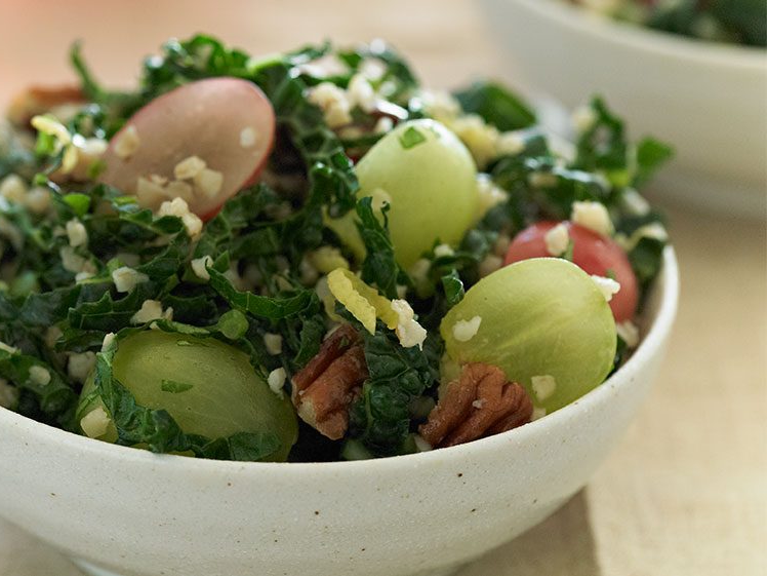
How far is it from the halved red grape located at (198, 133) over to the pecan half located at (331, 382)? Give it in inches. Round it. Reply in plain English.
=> They're about 2 in apart.
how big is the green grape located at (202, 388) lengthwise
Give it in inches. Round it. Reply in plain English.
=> Somewhere around 1 in.
